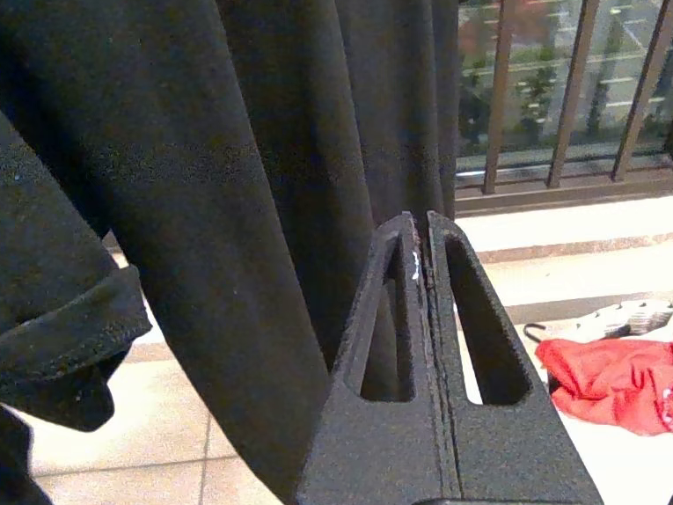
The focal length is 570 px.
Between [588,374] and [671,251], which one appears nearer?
[588,374]

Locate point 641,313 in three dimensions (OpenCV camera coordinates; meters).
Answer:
(0.505, 0.101, 0.913)

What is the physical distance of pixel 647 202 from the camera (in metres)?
1.112

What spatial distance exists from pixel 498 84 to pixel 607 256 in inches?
16.95

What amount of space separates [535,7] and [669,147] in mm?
459

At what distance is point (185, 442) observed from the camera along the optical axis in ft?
3.962

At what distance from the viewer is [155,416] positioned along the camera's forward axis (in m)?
1.252

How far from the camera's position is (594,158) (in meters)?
1.144

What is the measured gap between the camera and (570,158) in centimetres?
113.3

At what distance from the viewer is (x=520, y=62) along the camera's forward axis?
0.970 metres

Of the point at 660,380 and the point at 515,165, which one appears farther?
the point at 515,165

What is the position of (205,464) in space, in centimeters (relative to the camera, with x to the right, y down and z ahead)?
(-26.5, 43.2, 117.2)

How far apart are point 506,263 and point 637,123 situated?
354 millimetres

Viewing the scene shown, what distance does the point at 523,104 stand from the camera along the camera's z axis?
104.0cm

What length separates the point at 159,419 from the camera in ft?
4.086

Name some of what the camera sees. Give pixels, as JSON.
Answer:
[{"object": "black T-shirt", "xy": [67, 153]}]

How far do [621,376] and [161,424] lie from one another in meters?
0.921
